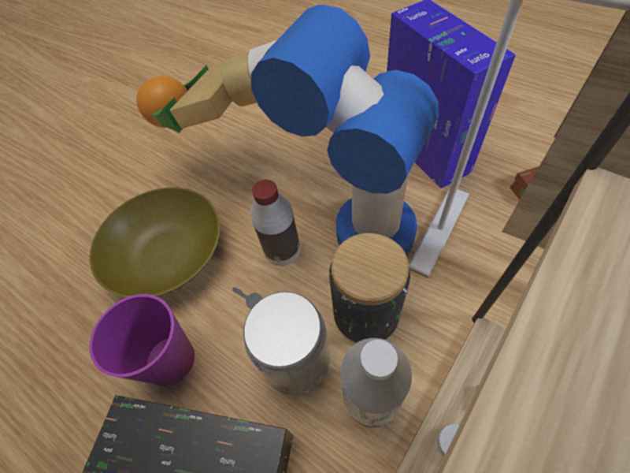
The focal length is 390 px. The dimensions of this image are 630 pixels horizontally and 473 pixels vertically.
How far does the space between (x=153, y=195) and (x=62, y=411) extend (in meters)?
0.313

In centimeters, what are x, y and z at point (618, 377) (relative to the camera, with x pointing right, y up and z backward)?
(14.7, -6.8, -18.8)

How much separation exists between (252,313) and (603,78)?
0.368 meters

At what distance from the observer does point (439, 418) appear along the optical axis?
426 millimetres

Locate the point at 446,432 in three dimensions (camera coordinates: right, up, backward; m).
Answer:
(0.136, -0.203, -0.404)

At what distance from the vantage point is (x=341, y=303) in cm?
41.4

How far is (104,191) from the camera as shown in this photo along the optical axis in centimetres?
67.4

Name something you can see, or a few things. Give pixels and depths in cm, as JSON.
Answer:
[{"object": "bottle", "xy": [274, 224], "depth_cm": 48.1}, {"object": "box", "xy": [450, 78], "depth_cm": 48.3}, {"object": "bowl", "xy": [154, 242], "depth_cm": 60.2}, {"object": "jar", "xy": [287, 342], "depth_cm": 38.4}]

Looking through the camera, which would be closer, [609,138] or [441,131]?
[609,138]

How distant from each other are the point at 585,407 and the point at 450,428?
25.3 centimetres

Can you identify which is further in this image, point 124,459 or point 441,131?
point 441,131

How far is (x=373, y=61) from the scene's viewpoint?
0.814 metres

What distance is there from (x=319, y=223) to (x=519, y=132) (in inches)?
15.18

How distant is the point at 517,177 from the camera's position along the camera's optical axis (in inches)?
22.87

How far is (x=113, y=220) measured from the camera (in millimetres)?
588

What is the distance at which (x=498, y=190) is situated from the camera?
60.7cm

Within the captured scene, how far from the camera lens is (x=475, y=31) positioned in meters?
0.488

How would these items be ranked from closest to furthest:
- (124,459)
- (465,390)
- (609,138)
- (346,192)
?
(609,138) < (124,459) < (465,390) < (346,192)
